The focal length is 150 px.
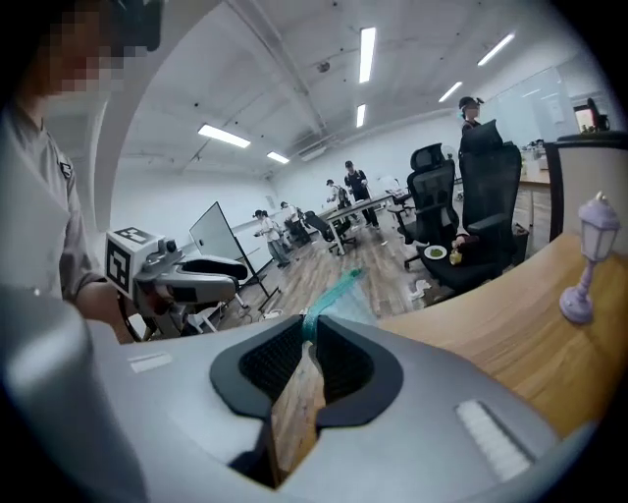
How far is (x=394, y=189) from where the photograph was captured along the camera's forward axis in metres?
3.676

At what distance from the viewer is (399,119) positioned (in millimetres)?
3739

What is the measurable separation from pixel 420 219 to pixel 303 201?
5008 millimetres

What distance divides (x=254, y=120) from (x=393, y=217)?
167.19 inches

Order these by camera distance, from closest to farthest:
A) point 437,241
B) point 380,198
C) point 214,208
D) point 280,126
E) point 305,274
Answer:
1. point 437,241
2. point 214,208
3. point 380,198
4. point 305,274
5. point 280,126

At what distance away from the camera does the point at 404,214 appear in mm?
3562

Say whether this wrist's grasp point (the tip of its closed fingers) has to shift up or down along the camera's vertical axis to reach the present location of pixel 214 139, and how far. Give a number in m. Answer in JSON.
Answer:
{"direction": "up", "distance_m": 2.422}

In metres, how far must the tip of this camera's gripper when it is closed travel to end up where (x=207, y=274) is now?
0.127

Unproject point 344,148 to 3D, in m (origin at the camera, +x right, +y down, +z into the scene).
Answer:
(1.212, -3.545, 4.832)

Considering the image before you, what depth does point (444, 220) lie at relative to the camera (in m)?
0.997

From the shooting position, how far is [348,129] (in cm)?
430.5

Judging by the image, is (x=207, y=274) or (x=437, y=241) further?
(x=437, y=241)

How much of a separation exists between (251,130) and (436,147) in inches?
153.17

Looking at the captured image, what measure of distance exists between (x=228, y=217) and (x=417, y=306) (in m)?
4.266

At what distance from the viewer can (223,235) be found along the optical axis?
2.126 meters

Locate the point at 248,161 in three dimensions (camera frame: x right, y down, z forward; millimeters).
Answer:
(-2074, -2736, 4267)

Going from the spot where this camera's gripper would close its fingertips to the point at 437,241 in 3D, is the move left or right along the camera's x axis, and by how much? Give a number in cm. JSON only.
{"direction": "right", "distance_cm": 106.4}

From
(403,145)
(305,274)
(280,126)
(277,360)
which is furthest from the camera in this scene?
(403,145)

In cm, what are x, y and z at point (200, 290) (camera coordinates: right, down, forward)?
(-12.3, 5.0, 13.7)

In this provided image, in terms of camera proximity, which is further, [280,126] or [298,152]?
[298,152]

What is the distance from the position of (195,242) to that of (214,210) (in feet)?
3.447

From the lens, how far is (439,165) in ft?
2.834

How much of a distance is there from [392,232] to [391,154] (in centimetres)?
359.7

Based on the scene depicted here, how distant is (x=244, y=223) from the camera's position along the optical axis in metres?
4.193

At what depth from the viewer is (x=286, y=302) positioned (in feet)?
7.027

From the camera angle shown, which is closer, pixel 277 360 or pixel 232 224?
pixel 277 360

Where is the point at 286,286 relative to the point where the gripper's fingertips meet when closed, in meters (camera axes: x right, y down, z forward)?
(-0.477, 0.717, 2.569)
